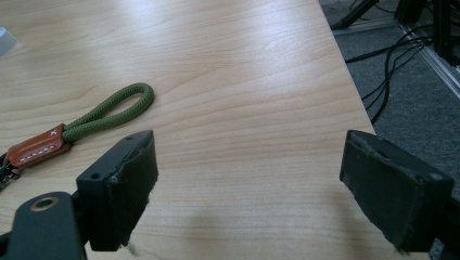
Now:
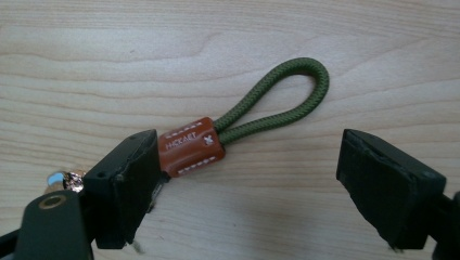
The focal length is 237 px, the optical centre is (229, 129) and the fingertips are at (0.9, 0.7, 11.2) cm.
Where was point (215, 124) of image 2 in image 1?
[66, 125]
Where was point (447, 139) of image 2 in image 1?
[242, 116]
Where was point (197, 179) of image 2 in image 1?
[39, 175]
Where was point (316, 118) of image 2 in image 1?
[144, 119]
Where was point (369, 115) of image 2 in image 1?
[183, 111]
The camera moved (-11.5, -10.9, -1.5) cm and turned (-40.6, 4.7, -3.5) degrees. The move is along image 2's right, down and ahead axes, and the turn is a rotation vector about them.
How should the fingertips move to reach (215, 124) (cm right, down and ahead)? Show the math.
Same point in image 1: (66, 125)
Lens distortion: small
Without the rotation = (66, 125) rotated by (40.6, -4.7, 3.5) degrees = (-28, -110)
Disparity in x = -28 - 215 = -243 px
Pixels from centre = -28 - 229 = -257 px
Depth = (focal length * move right - pixels from centre * move ahead) / disparity = (237 * (-11.5) - (-257) * (-1.5)) / (-243) = (-2725.5 - 385.5) / (-243) = -3111 / (-243) = 12.8 cm
Right of the camera = (x - centre x) * depth / focal length = (215 - 229) * 12.8 / 237 = -0.8 cm
Down from the camera = (y - centre y) * depth / focal length = (124 - 129) * 12.8 / 237 = -0.3 cm
From the fingertips = (right, down, depth) - fingertips = (-0.8, -0.3, 12.8) - (0.9, 0.7, 11.2) = (-1.7, -1.0, 1.6) cm
Between the fingers? no
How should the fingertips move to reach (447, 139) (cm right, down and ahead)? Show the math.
Same point in image 1: (242, 116)
Lens distortion: small
Without the rotation = (242, 116) rotated by (40.6, -4.7, 3.5) degrees = (231, -97)
Disparity in y = -97 - 139 = -236 px
Pixels from centre = -97 - 129 = -226 px
Depth = (focal length * move down - pixels from centre * move ahead) / disparity = (237 * (-10.9) - (-226) * (-1.5)) / (-236) = (-2583.3 - 339) / (-236) = -2922.3 / (-236) = 12.4 cm
Right of the camera = (x - centre x) * depth / focal length = (447 - 229) * 12.4 / 237 = 11.4 cm
Down from the camera = (y - centre y) * depth / focal length = (139 - 129) * 12.4 / 237 = 0.5 cm
From the fingertips = (right, down, depth) - fingertips = (11.4, 0.5, 12.4) - (0.9, 0.7, 11.2) = (10.5, -0.2, 1.2) cm
Between the fingers? no
